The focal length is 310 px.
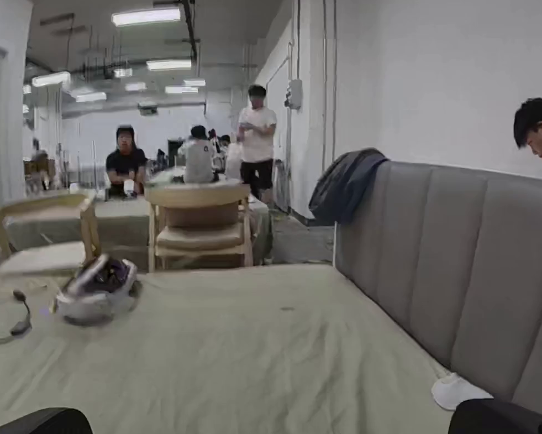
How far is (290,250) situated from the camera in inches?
120.41

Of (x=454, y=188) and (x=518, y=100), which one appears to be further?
(x=518, y=100)

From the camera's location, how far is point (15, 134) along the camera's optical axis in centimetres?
289.2

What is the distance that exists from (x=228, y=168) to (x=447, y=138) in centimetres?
313.9

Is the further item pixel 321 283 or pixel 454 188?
pixel 321 283

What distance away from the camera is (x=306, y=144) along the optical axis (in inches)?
150.53

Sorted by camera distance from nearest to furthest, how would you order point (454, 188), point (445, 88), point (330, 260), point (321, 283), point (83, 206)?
point (454, 188) → point (321, 283) → point (83, 206) → point (445, 88) → point (330, 260)

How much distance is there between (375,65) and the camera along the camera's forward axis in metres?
3.190

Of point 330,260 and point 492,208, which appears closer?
point 492,208

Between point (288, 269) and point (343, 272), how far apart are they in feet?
0.634

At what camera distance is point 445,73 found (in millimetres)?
2116

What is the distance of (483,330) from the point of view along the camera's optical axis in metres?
0.421

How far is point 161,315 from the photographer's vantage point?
28.54 inches

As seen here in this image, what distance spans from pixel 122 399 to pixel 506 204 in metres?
0.692

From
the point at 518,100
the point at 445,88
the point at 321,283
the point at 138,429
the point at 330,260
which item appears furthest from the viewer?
the point at 330,260

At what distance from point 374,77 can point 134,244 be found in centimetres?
299.5

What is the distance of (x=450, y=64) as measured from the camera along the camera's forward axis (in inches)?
80.16

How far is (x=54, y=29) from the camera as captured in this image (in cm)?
593.0

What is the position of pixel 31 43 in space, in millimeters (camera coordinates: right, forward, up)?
(-6074, 5817, 4691)

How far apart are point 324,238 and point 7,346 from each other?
10.398ft

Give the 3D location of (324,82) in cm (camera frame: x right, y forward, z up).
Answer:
(63.7, 360.8, 164.4)

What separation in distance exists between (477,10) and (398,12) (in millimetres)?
1146

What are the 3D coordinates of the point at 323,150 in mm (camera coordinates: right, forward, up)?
(637, 3779, 824)
